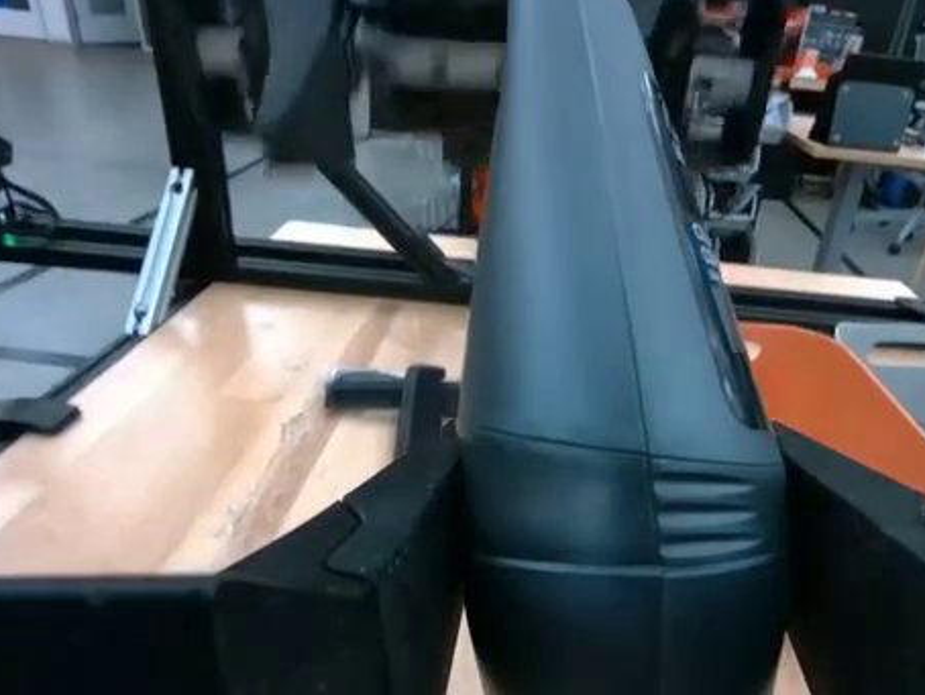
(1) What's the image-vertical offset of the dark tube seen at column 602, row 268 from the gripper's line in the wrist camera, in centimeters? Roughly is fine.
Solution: Jog 3 centimeters up.
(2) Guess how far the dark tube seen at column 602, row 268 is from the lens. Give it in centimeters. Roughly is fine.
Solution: It's 8 centimeters away.
